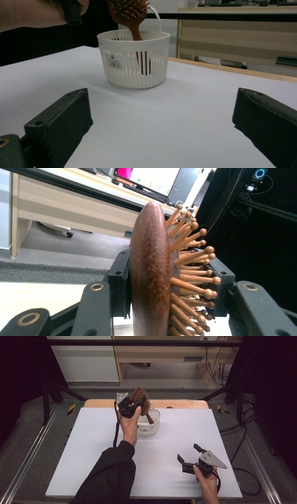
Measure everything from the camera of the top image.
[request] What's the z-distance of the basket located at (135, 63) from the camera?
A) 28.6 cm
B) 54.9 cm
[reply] A
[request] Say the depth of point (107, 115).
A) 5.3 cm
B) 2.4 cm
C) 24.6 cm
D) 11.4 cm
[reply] C
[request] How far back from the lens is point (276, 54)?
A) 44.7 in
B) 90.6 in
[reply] A
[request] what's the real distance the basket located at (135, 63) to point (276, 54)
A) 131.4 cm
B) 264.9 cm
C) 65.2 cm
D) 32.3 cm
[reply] A
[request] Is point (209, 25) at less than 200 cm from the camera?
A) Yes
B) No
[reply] A
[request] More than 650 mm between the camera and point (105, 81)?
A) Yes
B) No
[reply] B
